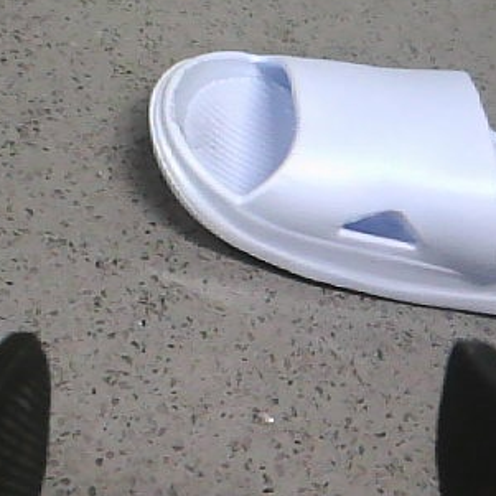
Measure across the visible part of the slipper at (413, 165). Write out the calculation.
Actual span ≈ 9.1 cm
Edges: (394, 299), (428, 71)
Span in pixels = √((428 - 394)² + (299 - 71)²) = 231 px
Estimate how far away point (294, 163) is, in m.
0.275
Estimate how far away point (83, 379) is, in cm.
24.2
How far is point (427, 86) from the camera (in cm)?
31.6
